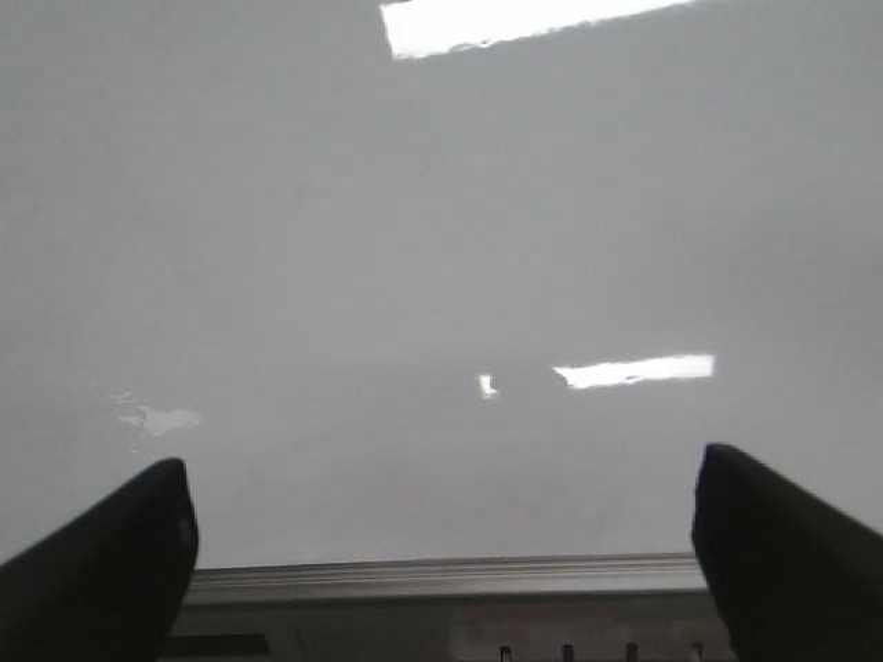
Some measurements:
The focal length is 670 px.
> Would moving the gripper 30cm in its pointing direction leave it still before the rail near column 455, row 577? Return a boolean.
False
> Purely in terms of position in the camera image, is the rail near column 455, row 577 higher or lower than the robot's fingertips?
Lower
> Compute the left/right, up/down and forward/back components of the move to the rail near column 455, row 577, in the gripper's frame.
Right by 0.6cm, down by 17.5cm, forward by 17.9cm
